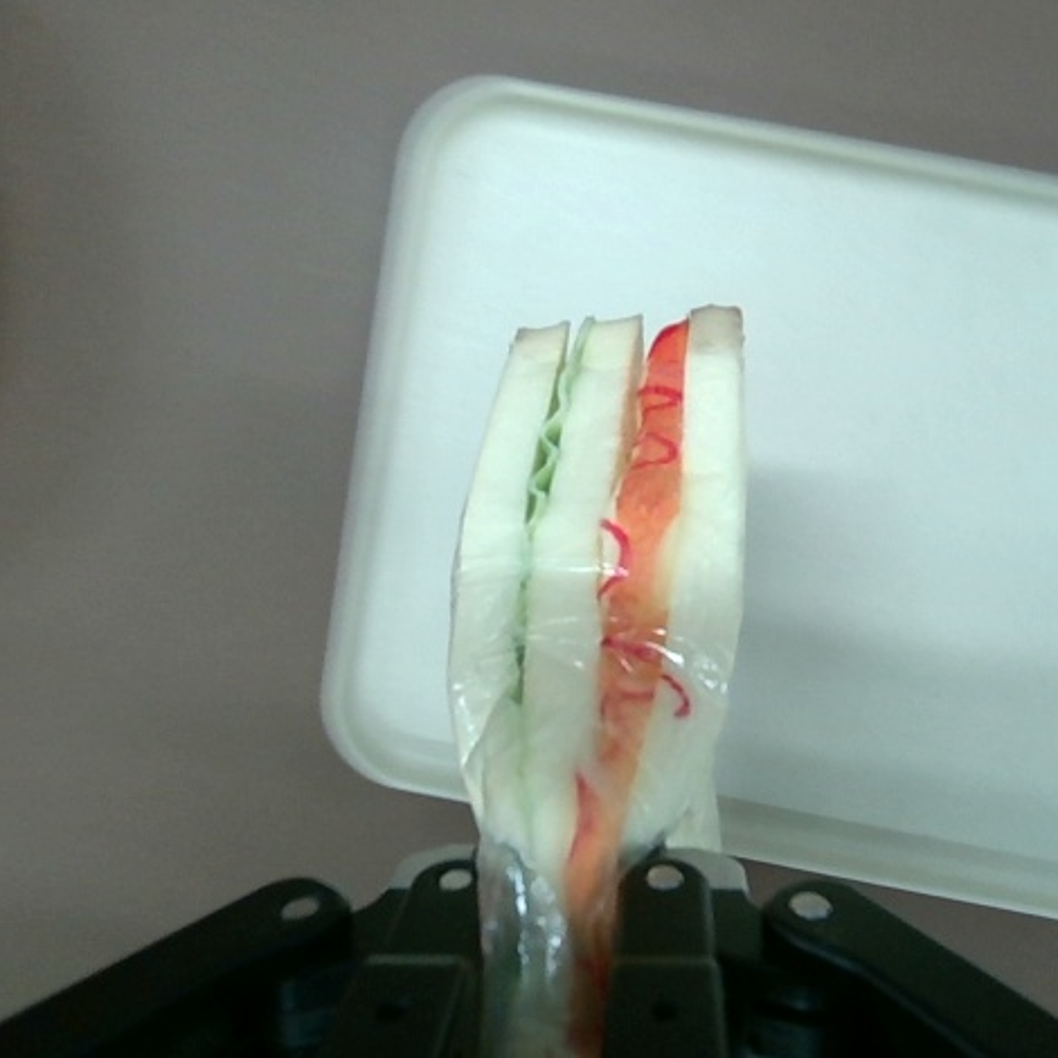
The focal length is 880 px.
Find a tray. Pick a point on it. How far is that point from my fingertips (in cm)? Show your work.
Where the fingertips would meet: at (587, 809), depth: about 16.3 cm
Tray: at (1054, 640), depth: about 33.4 cm
Ahead = object depth - fingertip depth = 33.4 - 16.3 = 17.1 cm
Right of the fingertips: about 16.7 cm
Down from the fingertips: about -1.0 cm
Distance = sqrt(ahead^2 + right^2 + down^2) = sqrt(17.1^2 + 16.7^2 + (-1.0)^2) = 23.9 cm
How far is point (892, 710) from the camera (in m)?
0.339
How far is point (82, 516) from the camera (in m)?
0.345
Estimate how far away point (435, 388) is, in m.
0.332
